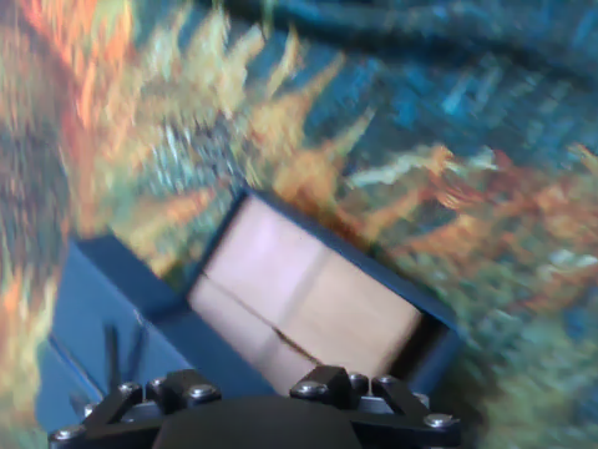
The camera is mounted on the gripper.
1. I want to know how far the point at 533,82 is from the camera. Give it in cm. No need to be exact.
about 37 cm
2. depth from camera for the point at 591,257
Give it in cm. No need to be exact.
about 36 cm
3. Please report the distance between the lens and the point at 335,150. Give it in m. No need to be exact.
about 0.40 m
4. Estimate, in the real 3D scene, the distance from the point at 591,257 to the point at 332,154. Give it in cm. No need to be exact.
about 18 cm
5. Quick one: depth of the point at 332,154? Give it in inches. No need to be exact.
about 16 in
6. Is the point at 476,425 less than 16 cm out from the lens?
no
